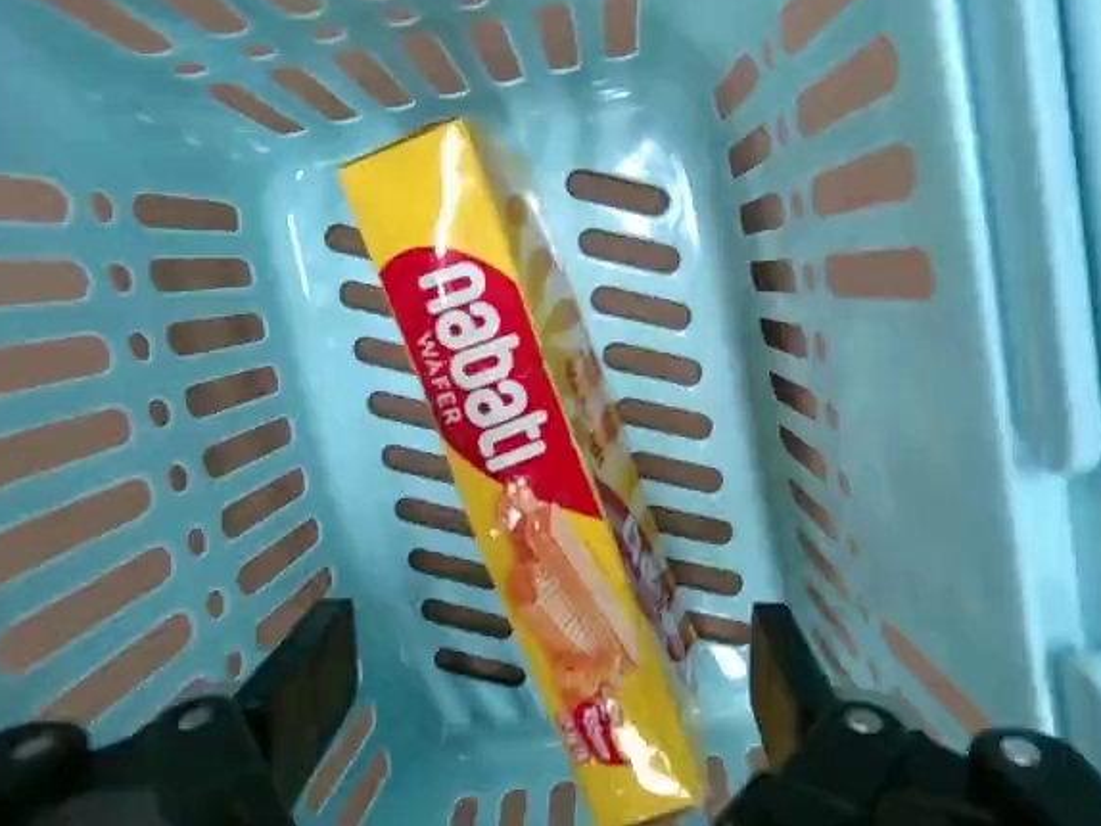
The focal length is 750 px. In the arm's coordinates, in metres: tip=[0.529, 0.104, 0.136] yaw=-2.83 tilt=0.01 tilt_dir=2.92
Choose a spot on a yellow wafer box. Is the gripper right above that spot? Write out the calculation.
Yellow wafer box: at (515, 543)
Going straight down, the gripper lands at: (565, 547)
Error right in the picture ≈ -0.013 m
Error up in the picture ≈ 0.001 m
Picture right, in the arm's axes = (cos(yaw), sin(yaw)) = (cos(-2.83), sin(-2.83)) = (-0.952, -0.307)
Picture up, in the arm's axes = (-sin(yaw), cos(yaw)) = (0.307, -0.952)
Move = error right × picture right + error up × picture up = -0.013 × (-0.952, -0.307) + 0.001 × (0.307, -0.952) = (0.013, 0.003) m
New position = tip + move = (0.529, 0.104) + (0.013, 0.003) = (0.542, 0.107) m
Distance to move = √(0.013² + 0.003²) = 0.013 m
Lined up (within 0.02 m)? 0.013 < 0.02, so yes
